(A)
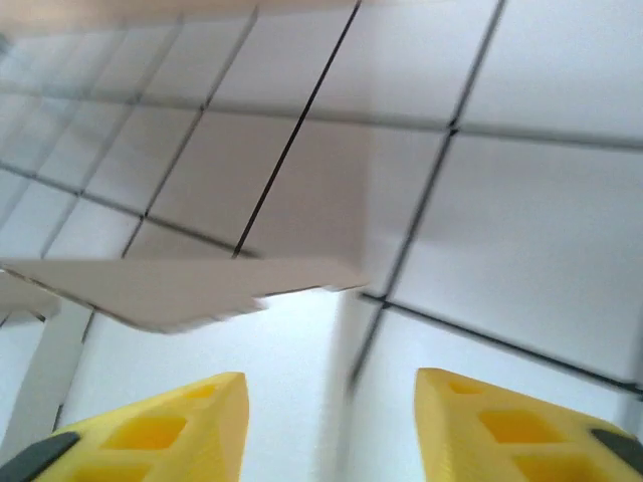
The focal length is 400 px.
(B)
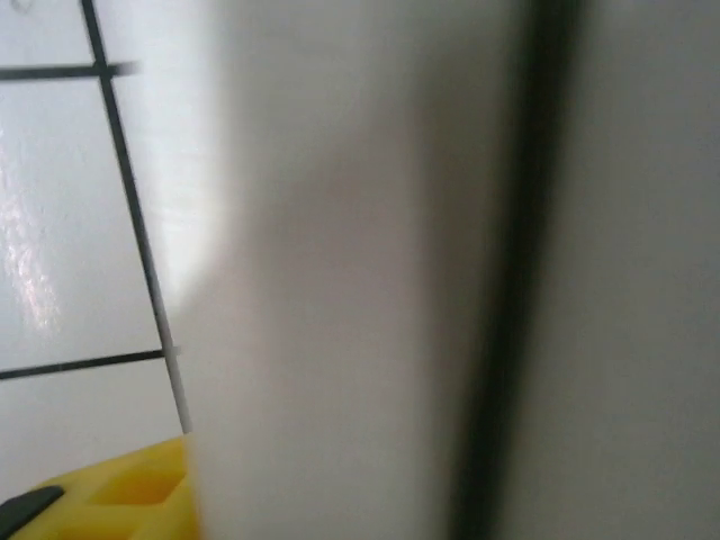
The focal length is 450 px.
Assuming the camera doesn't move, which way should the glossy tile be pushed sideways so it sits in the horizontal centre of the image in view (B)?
right
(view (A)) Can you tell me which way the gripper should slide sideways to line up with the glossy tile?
right
